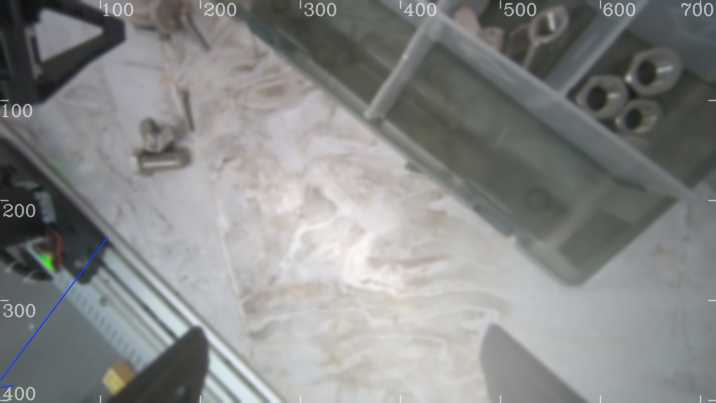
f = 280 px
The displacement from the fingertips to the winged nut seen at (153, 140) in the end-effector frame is 181mm left, 1mm up and 195mm forward.
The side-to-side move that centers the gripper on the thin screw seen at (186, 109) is 148mm left.
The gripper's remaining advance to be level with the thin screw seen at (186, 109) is 206mm.
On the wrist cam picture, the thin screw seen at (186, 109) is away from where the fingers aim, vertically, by 26mm up.
